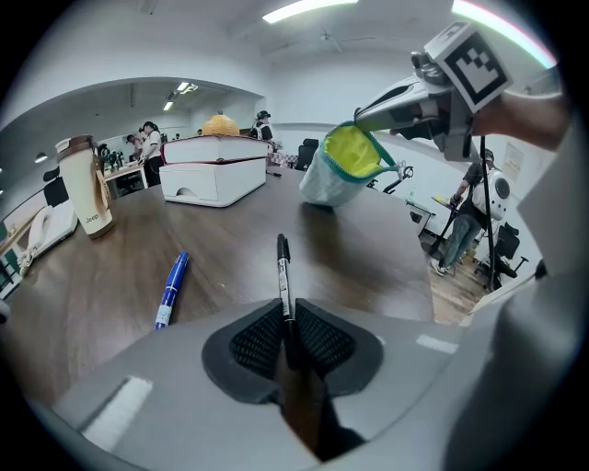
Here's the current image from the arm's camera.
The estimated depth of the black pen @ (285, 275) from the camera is 13.1 cm.
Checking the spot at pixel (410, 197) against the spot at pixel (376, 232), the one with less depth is the spot at pixel (376, 232).
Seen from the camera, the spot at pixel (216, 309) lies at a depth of 9.9 cm.
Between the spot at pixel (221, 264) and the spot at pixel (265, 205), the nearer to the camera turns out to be the spot at pixel (221, 264).
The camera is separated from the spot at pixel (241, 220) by 22.7 cm.
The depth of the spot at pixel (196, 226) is 19.7 cm.
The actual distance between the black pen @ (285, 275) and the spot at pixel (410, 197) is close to 293.2 cm.
